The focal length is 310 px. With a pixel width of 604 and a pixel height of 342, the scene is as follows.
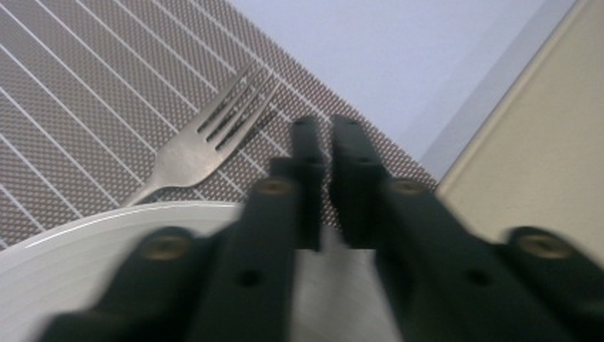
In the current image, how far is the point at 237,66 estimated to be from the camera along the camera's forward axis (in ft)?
0.47

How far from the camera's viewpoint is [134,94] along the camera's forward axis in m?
0.13

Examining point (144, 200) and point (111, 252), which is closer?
point (111, 252)

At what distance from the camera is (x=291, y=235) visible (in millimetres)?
64

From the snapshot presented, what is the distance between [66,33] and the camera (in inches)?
5.41

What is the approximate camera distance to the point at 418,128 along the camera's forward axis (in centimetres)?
14.4

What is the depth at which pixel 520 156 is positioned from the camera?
14.1 centimetres

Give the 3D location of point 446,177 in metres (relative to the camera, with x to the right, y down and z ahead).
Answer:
(0.064, 0.003, 0.137)

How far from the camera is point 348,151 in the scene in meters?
0.09

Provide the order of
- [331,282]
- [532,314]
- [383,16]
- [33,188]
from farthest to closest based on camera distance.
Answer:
[383,16] → [33,188] → [331,282] → [532,314]

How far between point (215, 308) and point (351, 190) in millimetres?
48

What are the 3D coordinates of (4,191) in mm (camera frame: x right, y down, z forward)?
(-116, 8, 120)

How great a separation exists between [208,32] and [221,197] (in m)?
0.08

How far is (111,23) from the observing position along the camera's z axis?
141mm

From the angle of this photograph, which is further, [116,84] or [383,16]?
[383,16]

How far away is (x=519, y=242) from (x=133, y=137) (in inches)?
5.38

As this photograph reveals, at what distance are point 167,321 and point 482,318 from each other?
4.9 centimetres

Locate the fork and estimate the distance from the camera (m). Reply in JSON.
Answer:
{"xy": [207, 146], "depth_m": 0.132}
